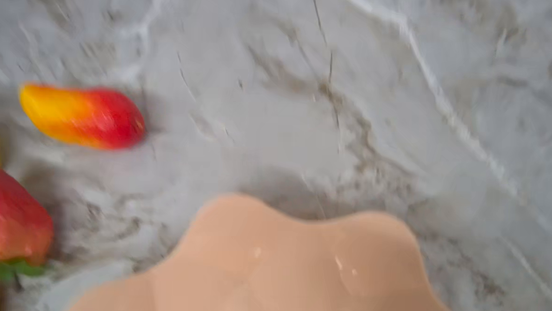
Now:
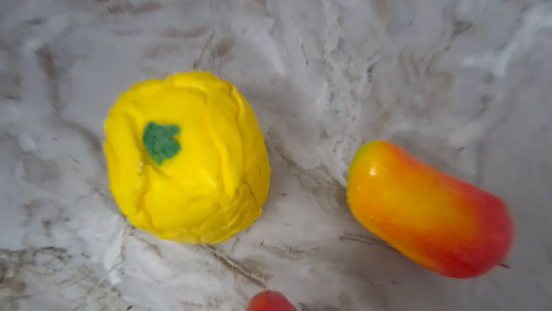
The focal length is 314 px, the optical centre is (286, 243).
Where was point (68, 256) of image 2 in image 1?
out of view
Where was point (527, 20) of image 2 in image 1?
[154, 0]
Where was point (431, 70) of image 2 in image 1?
[101, 47]
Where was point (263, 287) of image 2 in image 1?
hidden
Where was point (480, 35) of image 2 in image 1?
[127, 18]
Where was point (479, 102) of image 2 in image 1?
[135, 54]
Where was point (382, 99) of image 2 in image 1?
[74, 73]
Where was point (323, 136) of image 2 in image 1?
hidden
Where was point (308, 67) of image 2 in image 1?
[23, 72]
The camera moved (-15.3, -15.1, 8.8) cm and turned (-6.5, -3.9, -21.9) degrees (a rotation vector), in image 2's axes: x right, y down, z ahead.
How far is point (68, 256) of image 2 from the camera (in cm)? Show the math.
In image 1: out of view, so can't triangulate
Estimated depth: about 16.7 cm
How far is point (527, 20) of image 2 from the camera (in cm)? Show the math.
In image 1: (154, 0)
Lens distortion: small, but non-square pixels can throw off triangulation
Estimated depth: about 18.4 cm
